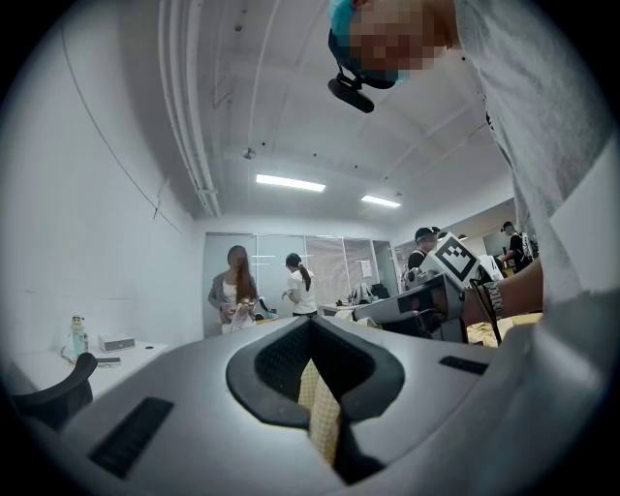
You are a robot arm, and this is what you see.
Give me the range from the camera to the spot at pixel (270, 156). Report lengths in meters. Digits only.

2.6

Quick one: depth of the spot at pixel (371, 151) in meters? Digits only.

2.8

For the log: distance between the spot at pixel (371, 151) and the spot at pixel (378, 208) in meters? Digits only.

2.4

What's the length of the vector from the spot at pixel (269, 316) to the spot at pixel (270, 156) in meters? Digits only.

2.9

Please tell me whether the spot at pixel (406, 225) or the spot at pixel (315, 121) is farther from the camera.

spot at pixel (406, 225)

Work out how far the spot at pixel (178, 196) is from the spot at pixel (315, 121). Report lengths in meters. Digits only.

2.7

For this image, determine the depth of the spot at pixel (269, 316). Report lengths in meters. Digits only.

2.1

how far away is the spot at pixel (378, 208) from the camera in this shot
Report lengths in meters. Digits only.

4.9

